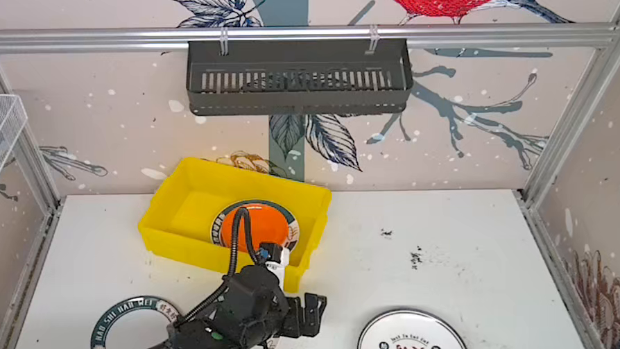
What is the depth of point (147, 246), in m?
1.124
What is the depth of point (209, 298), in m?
0.698
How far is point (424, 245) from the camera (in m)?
1.142
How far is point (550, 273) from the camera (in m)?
1.109
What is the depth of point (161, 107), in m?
1.110
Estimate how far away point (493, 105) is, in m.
1.125
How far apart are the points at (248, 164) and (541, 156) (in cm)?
70.8
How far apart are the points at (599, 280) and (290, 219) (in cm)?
65.2
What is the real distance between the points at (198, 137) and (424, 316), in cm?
63.1
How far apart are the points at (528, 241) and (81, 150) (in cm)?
106.6
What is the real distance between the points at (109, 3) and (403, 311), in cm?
80.5
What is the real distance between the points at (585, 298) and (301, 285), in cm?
61.5
